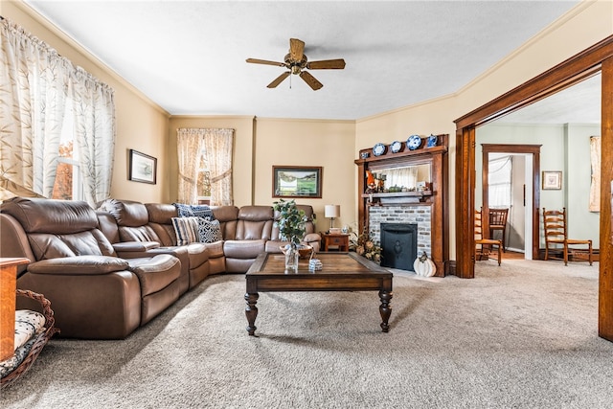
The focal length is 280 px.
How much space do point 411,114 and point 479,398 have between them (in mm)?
4188

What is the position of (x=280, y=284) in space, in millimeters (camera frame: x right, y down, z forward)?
(-193, 583, 2033)

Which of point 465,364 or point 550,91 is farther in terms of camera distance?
point 550,91

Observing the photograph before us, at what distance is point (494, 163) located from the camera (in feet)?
24.2

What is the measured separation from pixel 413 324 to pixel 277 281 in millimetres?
1176

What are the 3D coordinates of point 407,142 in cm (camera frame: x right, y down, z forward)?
(165, -102, 453)

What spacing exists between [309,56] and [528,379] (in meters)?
3.35

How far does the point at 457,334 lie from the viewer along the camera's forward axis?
207 centimetres

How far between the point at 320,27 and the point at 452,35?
4.31 feet

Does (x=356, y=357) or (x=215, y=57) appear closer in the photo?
(x=356, y=357)

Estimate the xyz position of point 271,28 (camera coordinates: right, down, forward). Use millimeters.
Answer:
(-333, -1681, 2645)

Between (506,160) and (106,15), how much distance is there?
27.0 ft

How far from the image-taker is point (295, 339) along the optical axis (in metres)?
1.97

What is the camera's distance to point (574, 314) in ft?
8.31

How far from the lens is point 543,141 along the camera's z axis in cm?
557

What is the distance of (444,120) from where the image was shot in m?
4.25

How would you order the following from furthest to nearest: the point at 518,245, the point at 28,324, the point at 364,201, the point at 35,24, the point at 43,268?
the point at 518,245, the point at 364,201, the point at 35,24, the point at 43,268, the point at 28,324

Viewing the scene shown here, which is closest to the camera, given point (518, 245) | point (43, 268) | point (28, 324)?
point (28, 324)

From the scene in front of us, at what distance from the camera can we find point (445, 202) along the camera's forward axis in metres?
4.20

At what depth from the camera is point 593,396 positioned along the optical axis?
4.62 ft

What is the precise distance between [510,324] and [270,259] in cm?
214

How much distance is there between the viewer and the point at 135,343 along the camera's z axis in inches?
74.7
